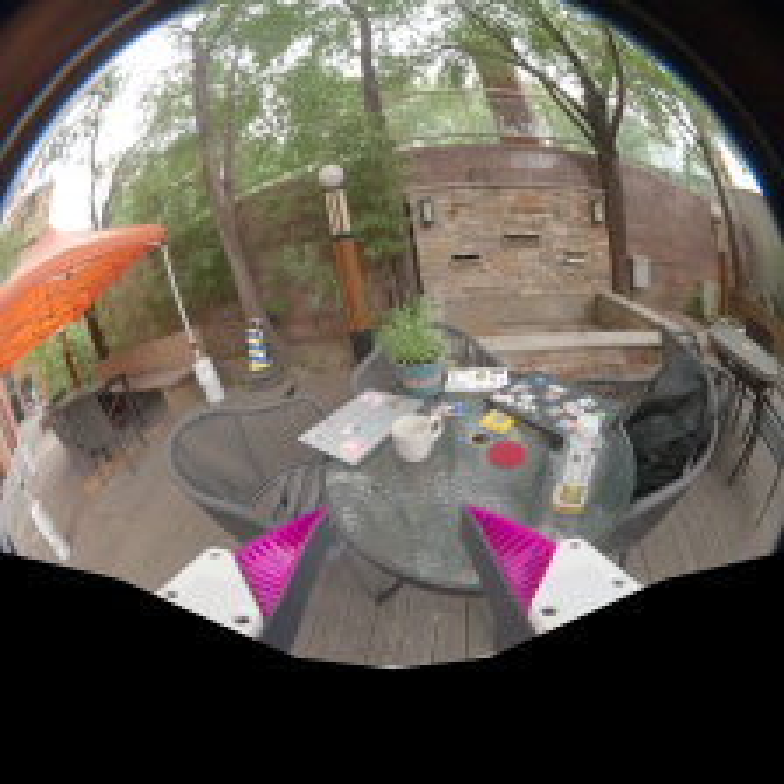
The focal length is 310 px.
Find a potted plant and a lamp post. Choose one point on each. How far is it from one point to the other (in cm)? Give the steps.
Potted plant: pixel (411, 348), depth ≈ 90.9 cm
Lamp post: pixel (344, 250), depth ≈ 255.7 cm
Difference across the image ≈ 125.2 cm
Depth difference = 255.7 − 90.9 = 164.8 cm
Total distance = √(difference across the image² + depth difference²) = √(125.2² + 164.8²) = 207.0 cm
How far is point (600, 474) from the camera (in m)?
0.538
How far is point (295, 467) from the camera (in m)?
1.229
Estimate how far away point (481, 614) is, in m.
1.046
